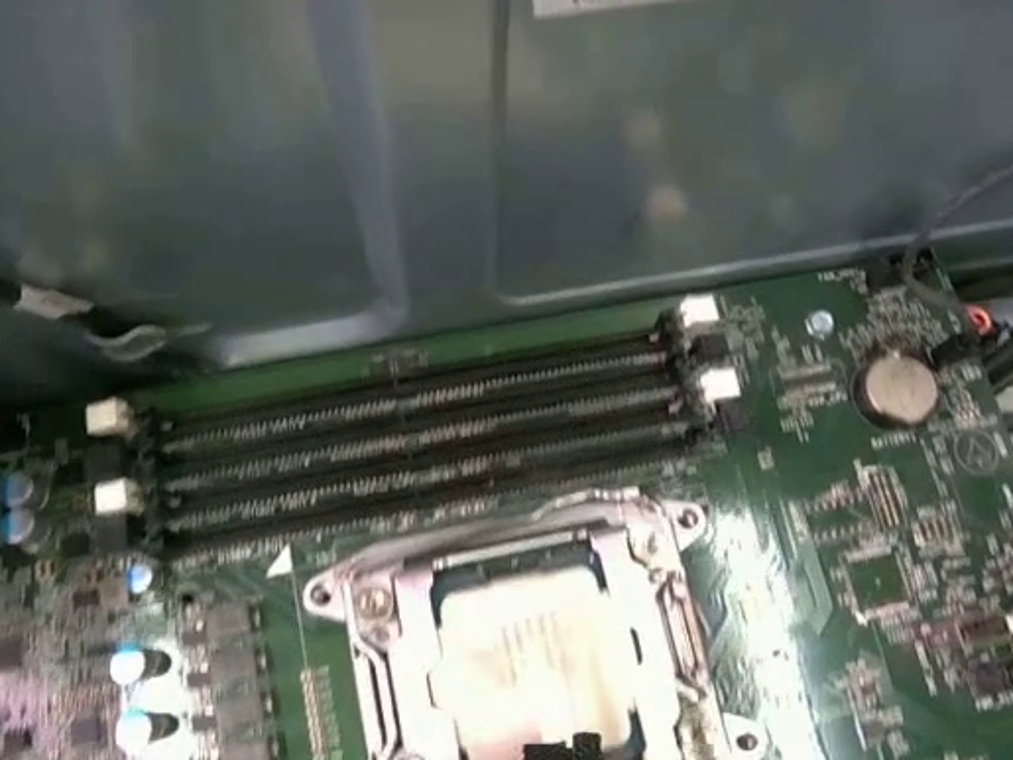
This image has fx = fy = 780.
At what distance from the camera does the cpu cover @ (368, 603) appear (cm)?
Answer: 18.7 centimetres
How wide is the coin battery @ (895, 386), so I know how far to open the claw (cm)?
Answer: 2.3 centimetres
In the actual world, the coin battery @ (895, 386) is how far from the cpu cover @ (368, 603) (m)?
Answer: 0.150 metres
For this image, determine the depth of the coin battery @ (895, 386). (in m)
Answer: 0.209 metres
